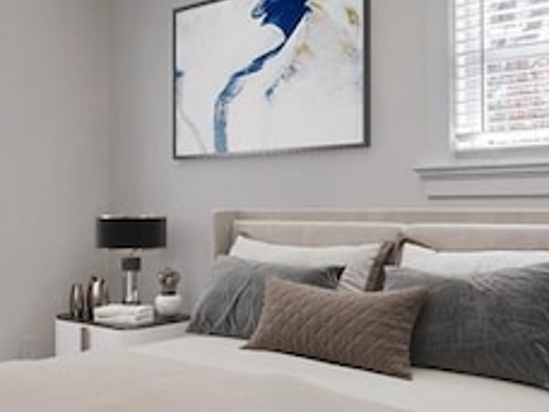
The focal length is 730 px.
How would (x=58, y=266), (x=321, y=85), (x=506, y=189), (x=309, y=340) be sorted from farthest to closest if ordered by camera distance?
1. (x=58, y=266)
2. (x=321, y=85)
3. (x=506, y=189)
4. (x=309, y=340)

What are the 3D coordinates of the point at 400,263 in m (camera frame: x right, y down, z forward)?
(0.50, 0.23, 3.03)

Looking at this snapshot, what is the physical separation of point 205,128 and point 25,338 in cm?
161

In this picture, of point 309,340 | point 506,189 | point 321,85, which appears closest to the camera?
point 309,340

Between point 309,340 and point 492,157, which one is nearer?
point 309,340

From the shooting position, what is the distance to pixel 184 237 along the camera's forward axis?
4.29m

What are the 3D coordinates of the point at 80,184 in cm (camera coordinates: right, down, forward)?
(-123, -14, 451)

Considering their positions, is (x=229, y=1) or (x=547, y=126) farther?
(x=229, y=1)

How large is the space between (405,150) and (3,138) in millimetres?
2232

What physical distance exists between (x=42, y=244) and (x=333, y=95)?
195 cm

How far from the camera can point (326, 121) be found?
12.0 feet

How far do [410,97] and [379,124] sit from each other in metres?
0.19

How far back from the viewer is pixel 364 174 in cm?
354

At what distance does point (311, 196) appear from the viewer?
12.2ft

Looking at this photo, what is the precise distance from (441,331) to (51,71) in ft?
9.52

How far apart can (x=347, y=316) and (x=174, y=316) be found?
1.59 m

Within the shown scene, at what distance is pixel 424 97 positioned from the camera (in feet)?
11.0

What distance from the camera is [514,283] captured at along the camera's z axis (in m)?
2.48

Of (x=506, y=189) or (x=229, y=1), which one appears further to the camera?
(x=229, y=1)

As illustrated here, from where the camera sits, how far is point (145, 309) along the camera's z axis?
12.8 ft

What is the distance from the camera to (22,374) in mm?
2090

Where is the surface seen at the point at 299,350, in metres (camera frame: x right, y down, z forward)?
(0.08, 0.52, 2.63)

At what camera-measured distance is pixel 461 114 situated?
3250mm
